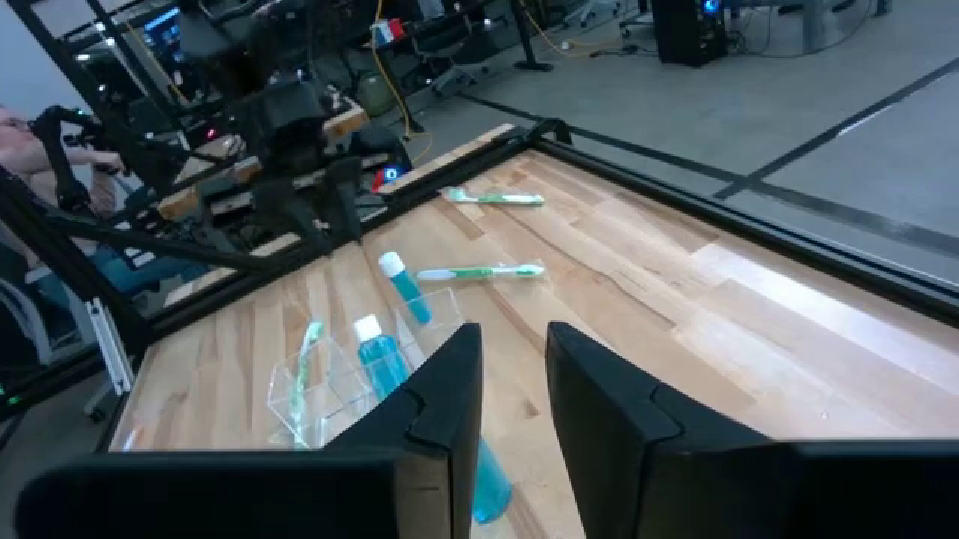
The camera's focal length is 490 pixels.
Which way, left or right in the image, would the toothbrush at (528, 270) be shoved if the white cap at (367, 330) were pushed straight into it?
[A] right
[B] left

A

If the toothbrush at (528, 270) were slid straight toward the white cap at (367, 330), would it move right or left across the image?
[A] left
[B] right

A

